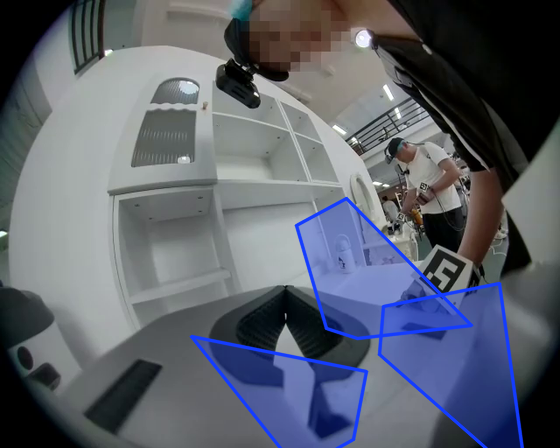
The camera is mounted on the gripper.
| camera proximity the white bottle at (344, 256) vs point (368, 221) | the white bottle at (344, 256) |
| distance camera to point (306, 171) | 0.594 m |
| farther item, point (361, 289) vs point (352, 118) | point (352, 118) |
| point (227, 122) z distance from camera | 0.457 m |
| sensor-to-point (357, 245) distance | 0.741 m |
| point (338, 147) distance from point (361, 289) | 1.843 m |
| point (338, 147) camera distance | 1.646 m |
